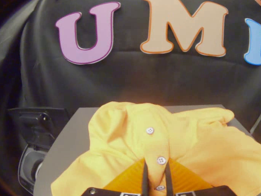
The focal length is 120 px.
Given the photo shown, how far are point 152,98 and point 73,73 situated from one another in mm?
374

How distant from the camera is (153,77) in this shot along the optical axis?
1.542ft

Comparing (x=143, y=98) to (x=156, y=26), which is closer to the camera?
(x=156, y=26)

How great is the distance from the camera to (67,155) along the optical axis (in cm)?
17.3

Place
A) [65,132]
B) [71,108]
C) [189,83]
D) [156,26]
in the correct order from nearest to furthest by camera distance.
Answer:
[65,132], [156,26], [189,83], [71,108]

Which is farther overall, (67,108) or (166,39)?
(67,108)

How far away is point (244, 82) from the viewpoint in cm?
39.5

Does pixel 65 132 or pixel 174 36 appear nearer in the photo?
pixel 65 132

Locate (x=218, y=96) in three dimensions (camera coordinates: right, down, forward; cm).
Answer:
(39.0, -1.9, 45.9)

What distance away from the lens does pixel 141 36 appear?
0.39m

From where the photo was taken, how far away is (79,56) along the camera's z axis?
468 millimetres

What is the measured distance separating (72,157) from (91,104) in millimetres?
423

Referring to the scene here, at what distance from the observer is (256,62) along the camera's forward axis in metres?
0.33

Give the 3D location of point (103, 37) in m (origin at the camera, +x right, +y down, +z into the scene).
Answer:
(-0.116, -0.258, 0.415)

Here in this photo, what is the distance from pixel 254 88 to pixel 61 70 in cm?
93.9

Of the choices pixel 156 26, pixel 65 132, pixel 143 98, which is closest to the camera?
pixel 65 132

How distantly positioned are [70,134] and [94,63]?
348mm

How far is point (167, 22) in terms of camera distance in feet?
1.11

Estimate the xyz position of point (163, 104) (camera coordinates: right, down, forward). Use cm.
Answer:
(14.4, 3.0, 52.7)

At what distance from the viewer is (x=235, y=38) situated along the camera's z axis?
0.31 meters

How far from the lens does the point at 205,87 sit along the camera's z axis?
0.45 meters

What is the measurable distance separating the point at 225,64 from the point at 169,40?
0.836 ft

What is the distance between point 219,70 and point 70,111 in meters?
0.74
